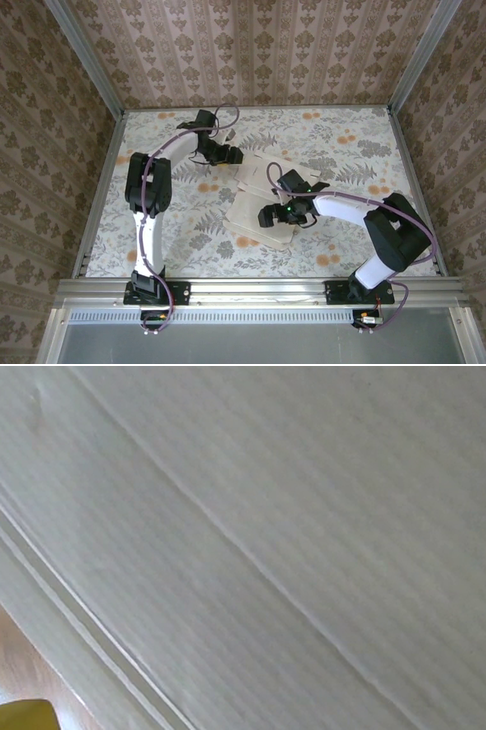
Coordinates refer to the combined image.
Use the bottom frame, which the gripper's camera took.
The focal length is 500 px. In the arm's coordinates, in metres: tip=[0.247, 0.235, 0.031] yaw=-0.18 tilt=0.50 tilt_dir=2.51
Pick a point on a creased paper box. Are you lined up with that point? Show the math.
Creased paper box: at (309, 481)
Spot straight below the gripper: (345, 670)
Error right in the picture: about -0.008 m
Error up in the picture: about 0.042 m
Picture right, in the arm's axes = (cos(yaw), sin(yaw)) = (cos(-0.18), sin(-0.18)) = (0.984, -0.179)
Picture up, in the arm's axes = (-sin(yaw), cos(yaw)) = (0.179, 0.984)
Move = error right * picture right + error up * picture up = -0.008 * (0.984, -0.179) + 0.042 * (0.179, 0.984) = (0.000, 0.043) m
Goal = tip + move = (0.247, 0.235) + (0.000, 0.043) = (0.247, 0.278) m
Length of the move = sqrt(0.000^2 + 0.043^2) = 0.043 m
Lined up (within 0.02 m)? 0.043 >= 0.02, so no
